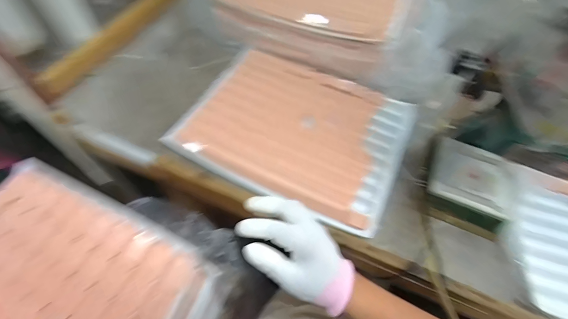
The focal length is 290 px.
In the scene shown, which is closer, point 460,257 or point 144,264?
point 144,264

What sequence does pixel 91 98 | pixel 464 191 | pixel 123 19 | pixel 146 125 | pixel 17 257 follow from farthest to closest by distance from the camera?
pixel 123 19 > pixel 146 125 > pixel 91 98 > pixel 464 191 > pixel 17 257

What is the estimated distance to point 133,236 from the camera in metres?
0.37

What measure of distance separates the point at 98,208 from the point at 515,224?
0.64 m

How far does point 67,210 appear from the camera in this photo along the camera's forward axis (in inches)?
14.84

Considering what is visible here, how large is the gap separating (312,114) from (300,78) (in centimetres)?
9.6

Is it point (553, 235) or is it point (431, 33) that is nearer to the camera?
point (553, 235)

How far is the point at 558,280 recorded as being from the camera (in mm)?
431

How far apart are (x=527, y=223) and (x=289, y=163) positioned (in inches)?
16.16

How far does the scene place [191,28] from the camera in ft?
2.25

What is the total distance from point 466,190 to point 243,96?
432 millimetres

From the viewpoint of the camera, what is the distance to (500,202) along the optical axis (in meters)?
0.47

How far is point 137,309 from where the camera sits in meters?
0.33

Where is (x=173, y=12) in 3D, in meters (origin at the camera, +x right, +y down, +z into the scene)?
(-0.260, -0.346, 0.670)

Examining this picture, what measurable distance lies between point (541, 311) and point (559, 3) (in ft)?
1.30

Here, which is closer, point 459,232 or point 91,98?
point 459,232

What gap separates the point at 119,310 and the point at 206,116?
1.122 ft

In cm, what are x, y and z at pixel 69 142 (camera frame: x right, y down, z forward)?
(-44.3, -3.5, 58.8)

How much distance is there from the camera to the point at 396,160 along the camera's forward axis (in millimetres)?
530

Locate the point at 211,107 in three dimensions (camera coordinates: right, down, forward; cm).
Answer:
(-14.2, -10.1, 55.5)

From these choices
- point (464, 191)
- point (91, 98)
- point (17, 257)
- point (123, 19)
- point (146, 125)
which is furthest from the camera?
point (123, 19)

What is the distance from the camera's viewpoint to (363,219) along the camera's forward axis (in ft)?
1.52

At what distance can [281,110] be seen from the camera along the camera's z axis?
0.56 m
